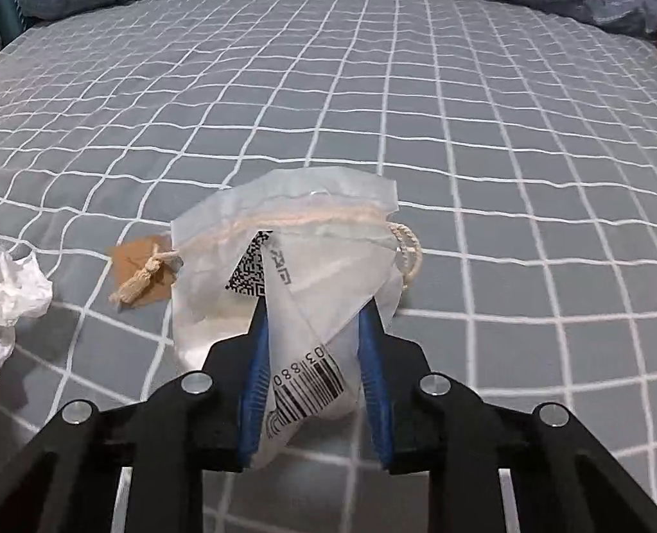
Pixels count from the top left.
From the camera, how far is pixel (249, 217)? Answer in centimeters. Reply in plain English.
In camera coordinates, pixel (249, 217) has a depth of 13.3cm.
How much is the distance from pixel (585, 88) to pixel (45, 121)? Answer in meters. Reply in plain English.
Taking depth into account, pixel (585, 88) and pixel (45, 121) are 0.614m apart.
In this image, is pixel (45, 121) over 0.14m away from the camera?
Yes
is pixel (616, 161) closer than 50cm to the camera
Yes
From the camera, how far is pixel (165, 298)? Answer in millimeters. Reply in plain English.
Relative to the camera, pixel (165, 298) sits at a depth of 197mm.
